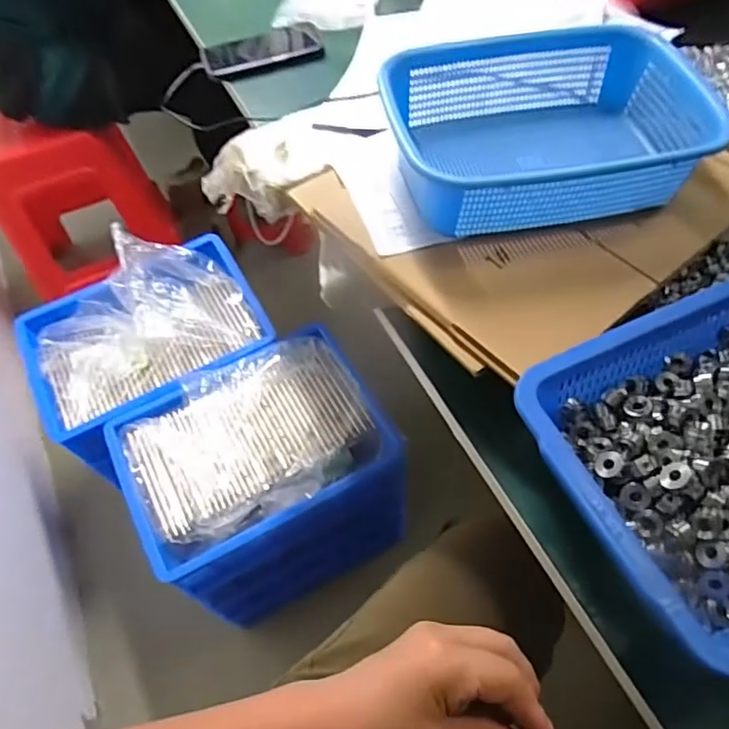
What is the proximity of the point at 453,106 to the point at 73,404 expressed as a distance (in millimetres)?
750

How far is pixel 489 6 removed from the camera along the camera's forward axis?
74.4 centimetres

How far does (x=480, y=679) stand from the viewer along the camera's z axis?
0.269m

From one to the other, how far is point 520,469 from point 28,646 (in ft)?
3.856

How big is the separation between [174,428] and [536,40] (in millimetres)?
712

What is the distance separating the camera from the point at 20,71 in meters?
1.167

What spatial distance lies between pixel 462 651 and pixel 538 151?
19.55 inches

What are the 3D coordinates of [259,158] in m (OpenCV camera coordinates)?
(-0.118, -0.224, 0.676)

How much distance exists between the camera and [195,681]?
119.1 centimetres

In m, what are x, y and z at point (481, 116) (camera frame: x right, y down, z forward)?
(0.127, -0.258, 0.647)

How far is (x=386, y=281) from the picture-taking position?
0.507m

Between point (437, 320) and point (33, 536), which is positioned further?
point (33, 536)

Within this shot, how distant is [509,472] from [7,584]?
114.8 cm

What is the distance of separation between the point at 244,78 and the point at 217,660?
3.798ft

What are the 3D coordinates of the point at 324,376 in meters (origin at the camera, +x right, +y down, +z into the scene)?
(-0.066, 0.029, 0.938)

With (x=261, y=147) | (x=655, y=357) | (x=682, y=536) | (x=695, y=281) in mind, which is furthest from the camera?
(x=261, y=147)

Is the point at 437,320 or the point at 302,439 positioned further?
the point at 302,439

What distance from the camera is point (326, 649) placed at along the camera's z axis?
0.525m

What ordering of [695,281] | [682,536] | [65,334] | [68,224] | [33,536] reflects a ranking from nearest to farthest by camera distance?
[682,536], [695,281], [65,334], [33,536], [68,224]

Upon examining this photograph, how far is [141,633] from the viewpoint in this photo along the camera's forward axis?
3.936 feet

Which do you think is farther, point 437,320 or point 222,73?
point 222,73

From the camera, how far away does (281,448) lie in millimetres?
884

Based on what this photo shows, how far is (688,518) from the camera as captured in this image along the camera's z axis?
1.192 feet
